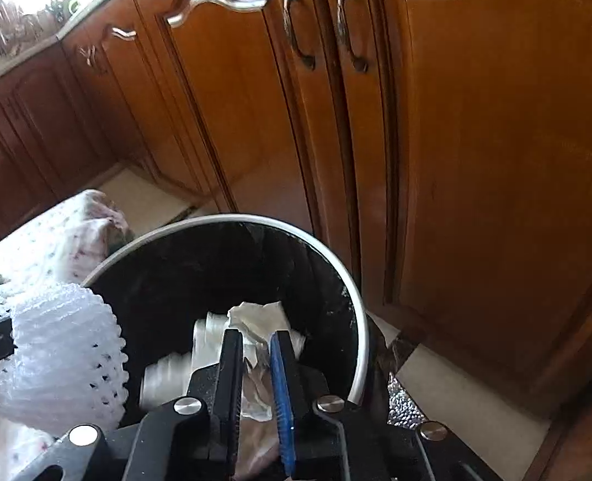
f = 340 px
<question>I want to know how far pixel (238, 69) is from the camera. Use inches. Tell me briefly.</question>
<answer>Judging by eye, pixel (238, 69) is 18.9in from the camera.</answer>
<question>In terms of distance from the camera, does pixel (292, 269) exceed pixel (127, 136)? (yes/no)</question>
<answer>no</answer>
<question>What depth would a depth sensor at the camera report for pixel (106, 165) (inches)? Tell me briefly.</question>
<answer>Judging by eye, pixel (106, 165) is 55.7in from the camera.</answer>
